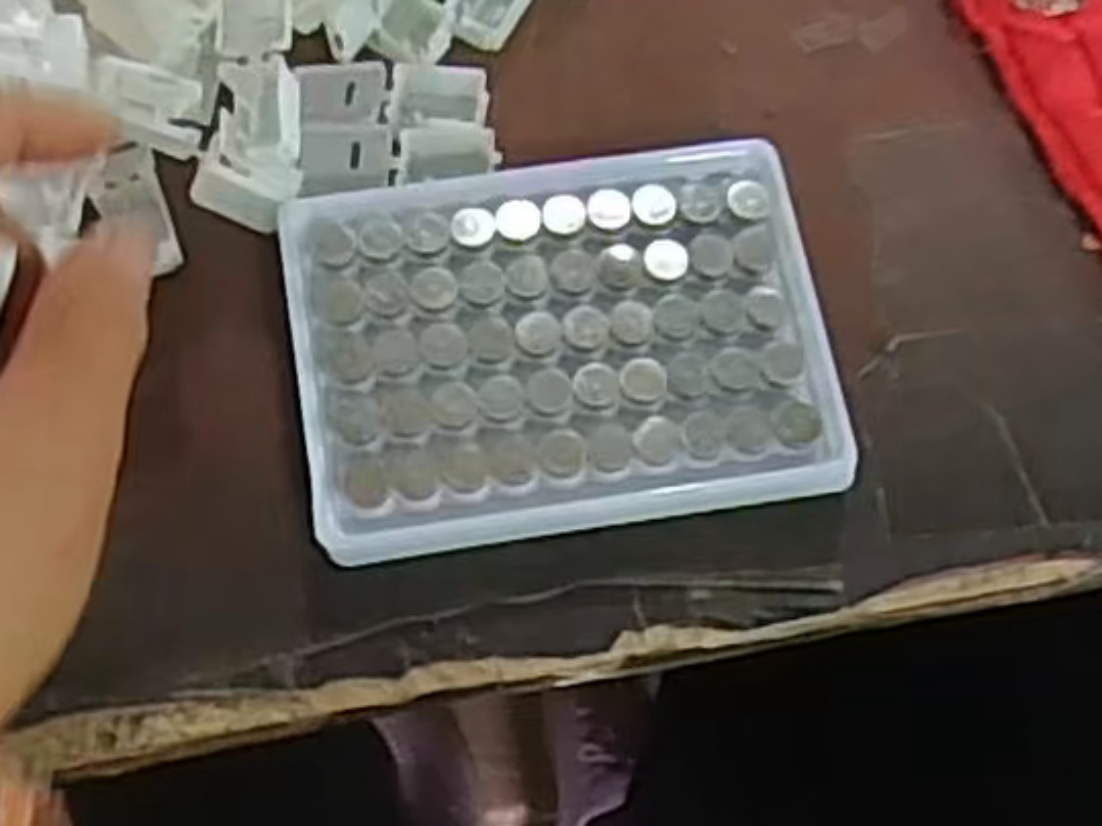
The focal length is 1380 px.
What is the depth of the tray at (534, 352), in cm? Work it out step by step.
Opposite edges: (296, 386), (820, 307)
Actual size ≈ 13.4 cm
Size in the image = sqrt((820 - 296)^2 + (386 - 307)^2) = 530 px
Depth = focal length * actual size / size in the image = 1380 * 13.4 / 530 = 34.9 cm
